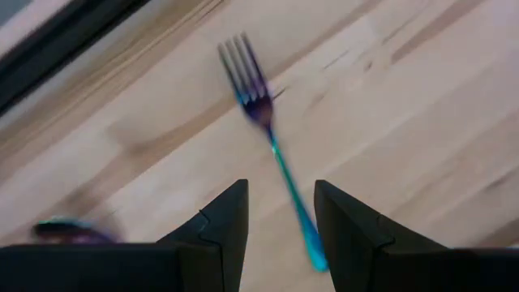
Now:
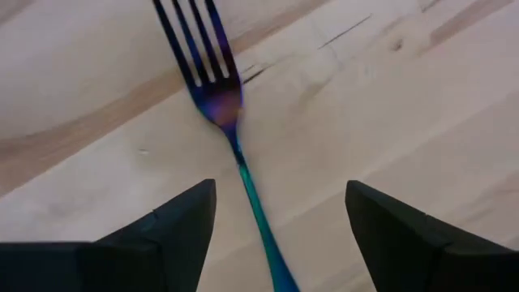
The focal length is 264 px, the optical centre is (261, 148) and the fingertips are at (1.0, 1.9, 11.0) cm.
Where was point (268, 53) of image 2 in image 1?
[287, 79]
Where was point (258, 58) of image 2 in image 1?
[281, 83]
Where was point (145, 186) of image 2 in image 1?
[214, 169]
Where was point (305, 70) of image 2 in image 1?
[311, 87]
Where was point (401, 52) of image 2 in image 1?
[371, 71]
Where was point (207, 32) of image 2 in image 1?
[249, 70]
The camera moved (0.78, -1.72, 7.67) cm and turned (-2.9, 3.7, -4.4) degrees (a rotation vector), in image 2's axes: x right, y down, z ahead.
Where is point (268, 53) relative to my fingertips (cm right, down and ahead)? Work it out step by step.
Match in image 1: (287, 79)
Lens distortion: small
With the camera's turn undone = (287, 79) rotated by (2.9, -3.7, 4.4) degrees = (276, 66)
Shift in y = 66 − 53 = 13 px
Pixels from centre = 66 − 148 = -82 px
Depth = (focal length × move down − pixels from centre × move ahead) ÷ shift = (264 × (-1.72) − (-82) × 7.67) ÷ 13 = (-454.08 − (-628.94)) ÷ 13 = 174.86 ÷ 13 = 13.5 cm
Right of the camera = (x − centre x) × depth ÷ focal length = (268 − 261) × 13.5 ÷ 264 = 0.4 cm
Down from the camera = (y − centre y) × depth ÷ focal length = (53 − 148) × 13.5 ÷ 264 = -4.9 cm
From the fingertips = (right, down, depth) − fingertips = (0.4, -4.9, 13.5) − (1.0, 1.9, 11.0) = (-0.6, -6.8, 2.5) cm
Would closing now pinch that exact spot? no
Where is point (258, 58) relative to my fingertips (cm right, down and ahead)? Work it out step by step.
Match in image 1: (281, 83)
Lens distortion: small, but the parallax is too slight for a reliable depth
Depth by eye ≈ 12.6 cm
Right of the camera = (x − centre x) × depth ÷ focal length = (258 − 261) × 12.6 ÷ 264 = -0.1 cm
Down from the camera = (y − centre y) × depth ÷ focal length = (58 − 148) × 12.6 ÷ 264 = -4.3 cm
From the fingertips = (right, down, depth) − fingertips = (-0.1, -4.3, 12.6) − (1.0, 1.9, 11.0) = (-1.1, -6.2, 1.6) cm
Would closing now pinch that exact spot? no
